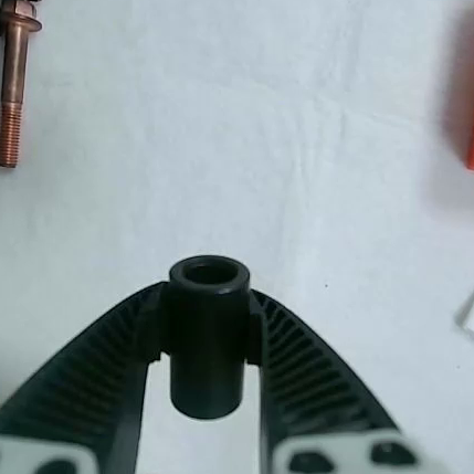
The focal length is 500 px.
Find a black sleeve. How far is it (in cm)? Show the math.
Position in the image: (208, 347)
Opposite edges: (209, 255), (209, 419)
Size in the image = 419 - 255 = 164 px
Physical size: about 4.2 cm
Distance = focal length * physical size / size in the image = 500 * 4.2 / 164 = 12.8 cm
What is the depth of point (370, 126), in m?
0.263
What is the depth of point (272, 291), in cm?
25.4
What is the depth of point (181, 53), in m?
0.248
